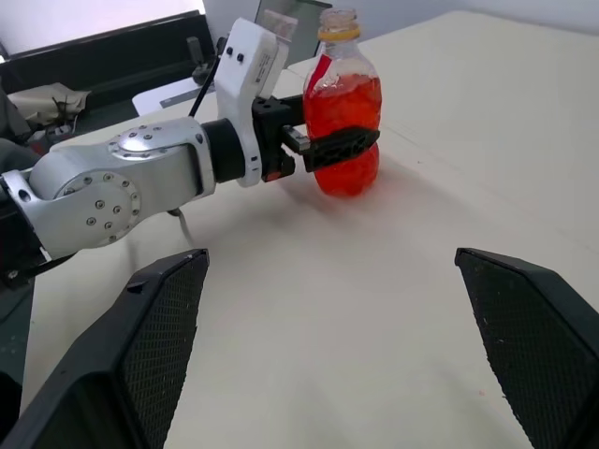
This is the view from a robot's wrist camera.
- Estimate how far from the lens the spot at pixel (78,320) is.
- Depth: 11.5 in.
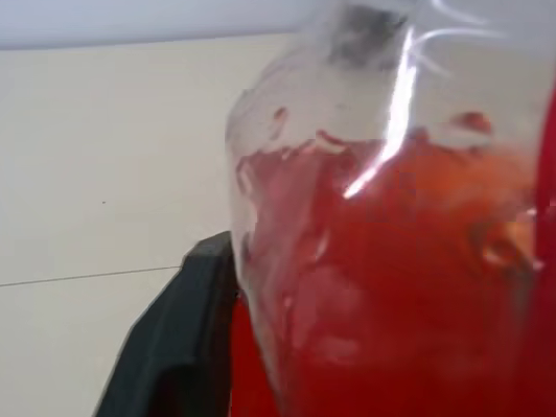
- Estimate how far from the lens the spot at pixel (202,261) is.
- Depth: 3.1 in.
